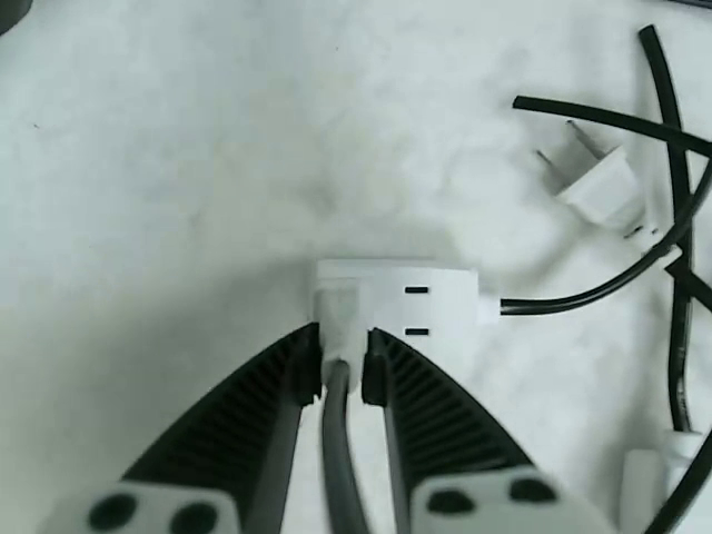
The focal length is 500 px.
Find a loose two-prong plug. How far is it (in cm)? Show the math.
Location: (595, 184)
Edge pixels: (581, 216), (627, 156)
Apparent size = √((627 − 581)² + (216 − 156)²) = 76 px
Actual size ≈ 2.3 cm
Distance from the camera = focal length × actual size ÷ apparent size = 500 × 2.3 ÷ 76 = 15.1 cm
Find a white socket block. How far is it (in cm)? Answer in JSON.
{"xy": [423, 284], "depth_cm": 15.4}
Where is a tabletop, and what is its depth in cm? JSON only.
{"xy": [146, 167], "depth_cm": 16.2}
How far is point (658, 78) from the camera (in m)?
0.164
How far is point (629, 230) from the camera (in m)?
0.162
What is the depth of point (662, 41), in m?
0.168
